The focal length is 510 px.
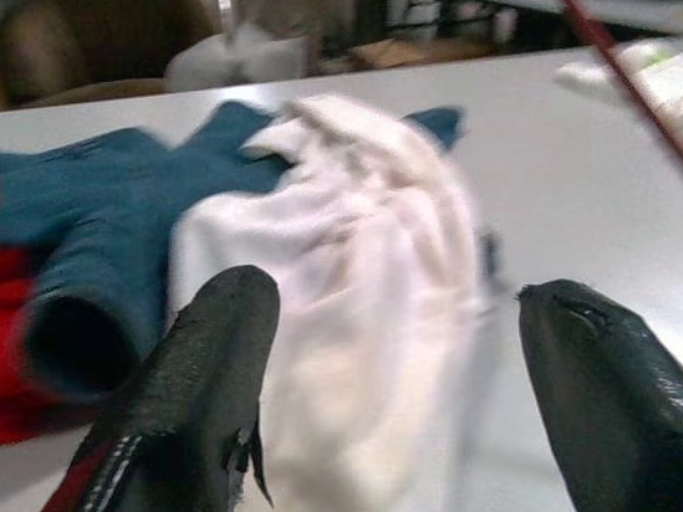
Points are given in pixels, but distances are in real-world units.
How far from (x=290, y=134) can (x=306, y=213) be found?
0.20m

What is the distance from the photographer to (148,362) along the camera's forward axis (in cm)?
6.9

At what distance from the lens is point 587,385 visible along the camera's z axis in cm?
7.2

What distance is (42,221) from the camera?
0.595 feet

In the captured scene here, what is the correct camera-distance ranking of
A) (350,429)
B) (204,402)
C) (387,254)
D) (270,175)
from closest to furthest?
(204,402) < (350,429) < (387,254) < (270,175)

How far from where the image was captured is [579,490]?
0.07m

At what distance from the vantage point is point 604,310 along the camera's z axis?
0.256 feet

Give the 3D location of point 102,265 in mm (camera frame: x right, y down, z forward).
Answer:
(-72, 3, 153)

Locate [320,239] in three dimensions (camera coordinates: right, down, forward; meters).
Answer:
(-0.010, -0.007, 0.230)

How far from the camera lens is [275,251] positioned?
0.21 m

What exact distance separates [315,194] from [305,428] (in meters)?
0.12

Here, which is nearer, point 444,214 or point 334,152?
point 444,214

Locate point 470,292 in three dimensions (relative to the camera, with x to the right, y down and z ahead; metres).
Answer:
(0.063, 0.018, 0.244)

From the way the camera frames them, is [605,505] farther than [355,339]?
No

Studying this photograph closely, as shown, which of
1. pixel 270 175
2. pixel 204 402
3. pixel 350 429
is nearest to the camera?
pixel 204 402

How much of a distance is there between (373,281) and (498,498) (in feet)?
0.32

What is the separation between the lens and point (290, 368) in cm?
19.0

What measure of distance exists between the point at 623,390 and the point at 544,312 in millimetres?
24

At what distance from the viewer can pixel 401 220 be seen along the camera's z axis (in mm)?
258

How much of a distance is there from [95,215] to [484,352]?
0.618ft

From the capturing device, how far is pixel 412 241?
0.25 meters

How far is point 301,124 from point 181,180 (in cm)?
20.8

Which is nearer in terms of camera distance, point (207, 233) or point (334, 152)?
point (207, 233)
